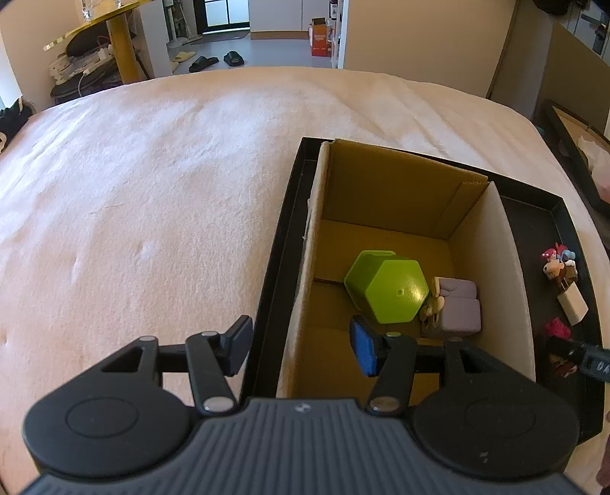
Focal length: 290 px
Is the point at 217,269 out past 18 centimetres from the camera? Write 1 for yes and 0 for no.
1
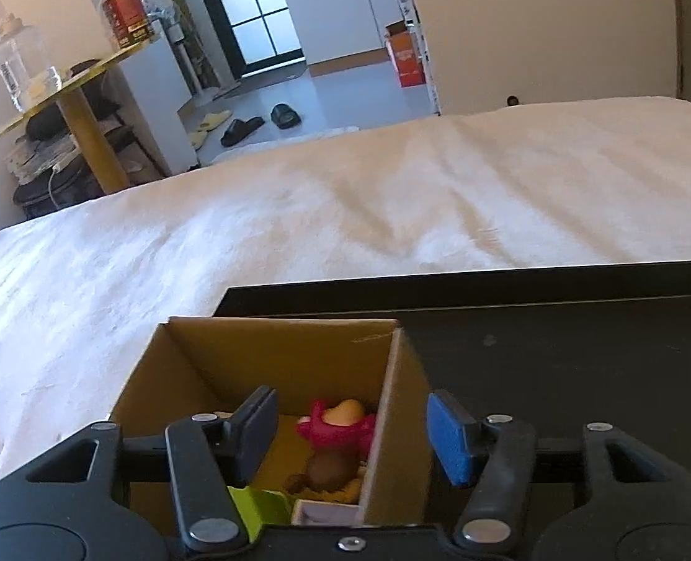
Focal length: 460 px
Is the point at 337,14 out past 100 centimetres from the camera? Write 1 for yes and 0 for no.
1
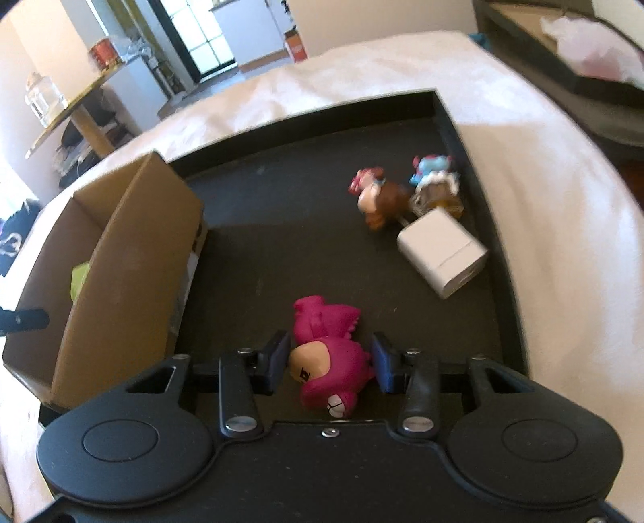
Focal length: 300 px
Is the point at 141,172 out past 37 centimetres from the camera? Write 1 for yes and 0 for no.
0
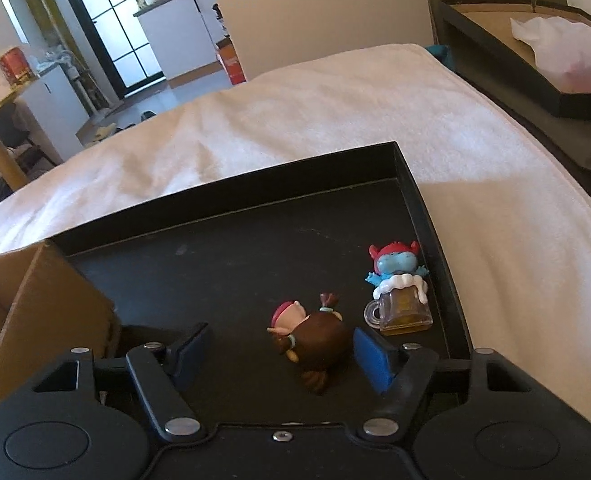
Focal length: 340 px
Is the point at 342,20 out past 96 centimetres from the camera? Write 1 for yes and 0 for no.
1
